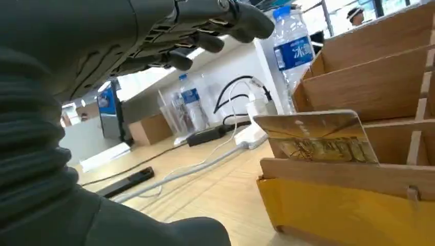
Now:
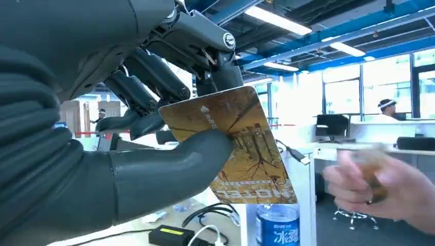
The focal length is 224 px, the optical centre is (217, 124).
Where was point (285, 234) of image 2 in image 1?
[301, 49]
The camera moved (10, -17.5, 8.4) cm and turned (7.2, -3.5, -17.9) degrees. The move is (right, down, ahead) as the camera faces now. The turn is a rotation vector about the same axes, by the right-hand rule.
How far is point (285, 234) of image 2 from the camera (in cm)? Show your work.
Match in image 1: (301, 49)
Lens distortion: small
Without the rotation = (301, 49) rotated by (-7.2, 3.5, 17.9) degrees = (329, 108)
Shift in y = 108 - 234 = -126 px
Pixels from centre = 108 - 124 = -16 px
Depth = (focal length · move down - pixels from centre · move ahead) / shift = (224 · (-17.5) - (-16) · 8.4) / (-126) = (-3920 - (-134.4)) / (-126) = -3785.6 / (-126) = 30.0 cm
